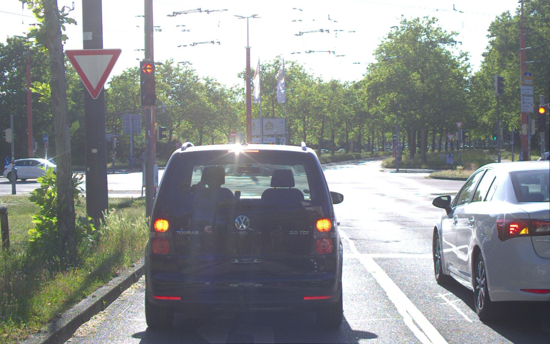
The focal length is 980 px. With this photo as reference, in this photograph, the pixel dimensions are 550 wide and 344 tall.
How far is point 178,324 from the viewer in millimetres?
8501

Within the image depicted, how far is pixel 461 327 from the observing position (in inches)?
343

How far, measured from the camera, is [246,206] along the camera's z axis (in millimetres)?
9925

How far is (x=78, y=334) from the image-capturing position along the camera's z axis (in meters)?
8.20

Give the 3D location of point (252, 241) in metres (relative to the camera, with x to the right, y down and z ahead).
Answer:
(-0.17, 0.59, 8.01)

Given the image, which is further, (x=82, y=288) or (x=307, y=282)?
(x=82, y=288)

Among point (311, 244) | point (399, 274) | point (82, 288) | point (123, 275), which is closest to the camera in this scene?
point (311, 244)

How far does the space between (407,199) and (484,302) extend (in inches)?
1033

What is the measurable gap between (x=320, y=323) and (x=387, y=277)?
4.07 meters

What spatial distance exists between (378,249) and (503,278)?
776 centimetres

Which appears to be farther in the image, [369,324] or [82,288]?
[82,288]

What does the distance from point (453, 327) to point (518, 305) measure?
64cm

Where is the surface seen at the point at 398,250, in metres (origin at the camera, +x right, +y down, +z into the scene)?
(2.06, 1.33, 16.18)

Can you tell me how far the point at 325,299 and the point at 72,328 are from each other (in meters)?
2.09

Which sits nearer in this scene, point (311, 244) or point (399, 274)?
point (311, 244)

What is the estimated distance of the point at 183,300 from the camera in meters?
7.98

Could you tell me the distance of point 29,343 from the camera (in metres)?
7.32

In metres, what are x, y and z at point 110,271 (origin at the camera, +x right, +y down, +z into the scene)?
(-1.91, 1.21, 11.56)

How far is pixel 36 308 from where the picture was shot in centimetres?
874

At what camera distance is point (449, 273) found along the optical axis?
11466mm

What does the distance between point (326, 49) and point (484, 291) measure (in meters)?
27.8

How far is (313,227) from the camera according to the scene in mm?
7975

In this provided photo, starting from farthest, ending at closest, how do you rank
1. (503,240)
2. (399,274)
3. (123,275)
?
(399,274)
(123,275)
(503,240)
